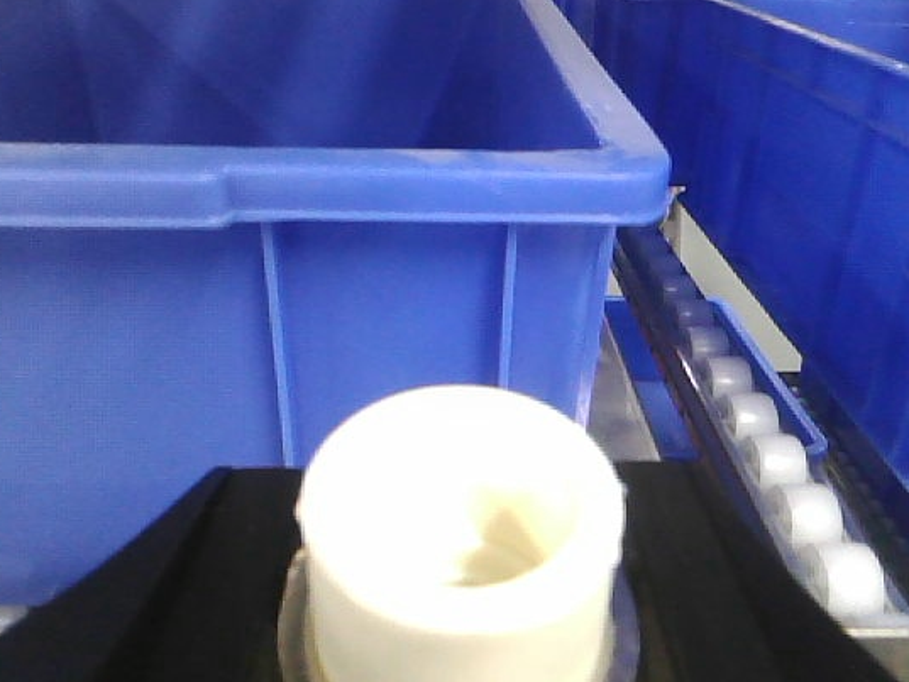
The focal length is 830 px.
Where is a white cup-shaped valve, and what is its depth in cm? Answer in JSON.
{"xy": [459, 510], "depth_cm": 9.3}
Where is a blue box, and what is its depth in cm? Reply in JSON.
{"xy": [242, 198], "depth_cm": 21.0}
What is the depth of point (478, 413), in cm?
9.8
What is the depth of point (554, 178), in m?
0.208
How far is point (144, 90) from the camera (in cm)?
63.7
